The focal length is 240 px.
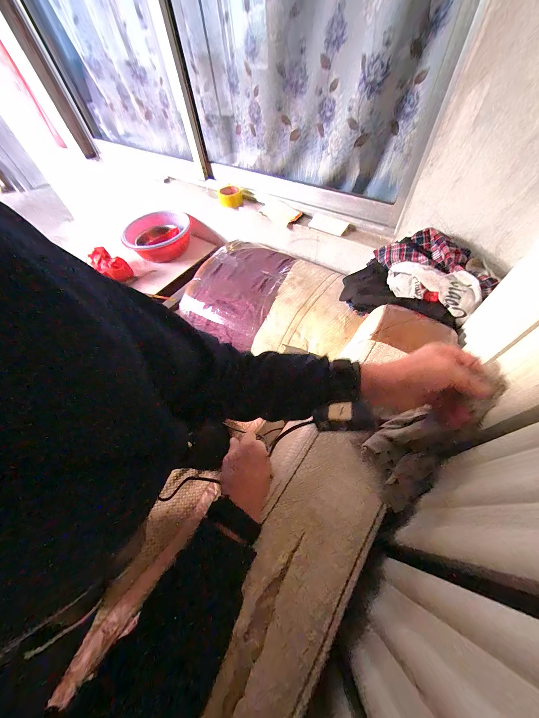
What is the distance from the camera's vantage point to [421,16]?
0.51 meters

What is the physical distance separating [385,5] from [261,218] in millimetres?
627

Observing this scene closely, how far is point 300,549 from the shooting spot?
0.32m

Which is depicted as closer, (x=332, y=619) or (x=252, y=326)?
(x=332, y=619)

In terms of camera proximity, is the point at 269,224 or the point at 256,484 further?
the point at 269,224

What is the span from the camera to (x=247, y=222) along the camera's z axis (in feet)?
3.64

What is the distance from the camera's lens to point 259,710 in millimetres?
252

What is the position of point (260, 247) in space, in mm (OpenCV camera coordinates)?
(-38, -475, 1021)

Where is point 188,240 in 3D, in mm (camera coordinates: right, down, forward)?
(-398, -585, 1186)

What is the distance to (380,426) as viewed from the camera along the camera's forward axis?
369 mm

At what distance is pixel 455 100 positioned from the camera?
489 mm

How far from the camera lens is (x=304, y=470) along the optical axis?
0.38m

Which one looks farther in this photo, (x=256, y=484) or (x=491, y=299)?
(x=491, y=299)

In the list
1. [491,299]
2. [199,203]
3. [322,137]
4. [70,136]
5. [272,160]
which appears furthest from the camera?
[70,136]

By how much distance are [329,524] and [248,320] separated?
664 millimetres

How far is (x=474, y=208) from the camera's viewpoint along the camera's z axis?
0.59 meters

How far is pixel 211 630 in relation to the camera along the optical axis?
0.28 meters

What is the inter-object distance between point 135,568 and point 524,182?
97.6 cm

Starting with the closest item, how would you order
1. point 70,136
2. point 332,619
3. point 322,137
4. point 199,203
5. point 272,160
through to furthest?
1. point 332,619
2. point 322,137
3. point 272,160
4. point 199,203
5. point 70,136

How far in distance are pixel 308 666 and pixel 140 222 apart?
168.2cm

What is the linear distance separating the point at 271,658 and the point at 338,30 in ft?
4.01

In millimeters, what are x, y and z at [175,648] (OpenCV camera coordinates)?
(-103, 319, 264)

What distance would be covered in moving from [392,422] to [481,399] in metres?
0.12
